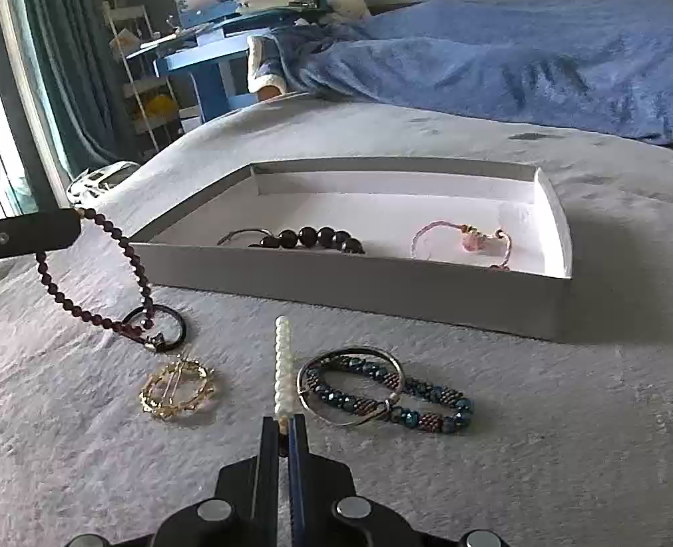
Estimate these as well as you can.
Please report the distance between the lens and the spot at 238,158.
a: 60.9 cm b: 116.2 cm
a
Camera-wise, the spot at 624,269 or the spot at 264,176, which is closer?
a: the spot at 264,176 b: the spot at 624,269
b
I'd like the distance from the camera to the spot at 10,500.
a: 32.0 cm b: 12.2 cm c: 19.8 cm d: 51.8 cm
b
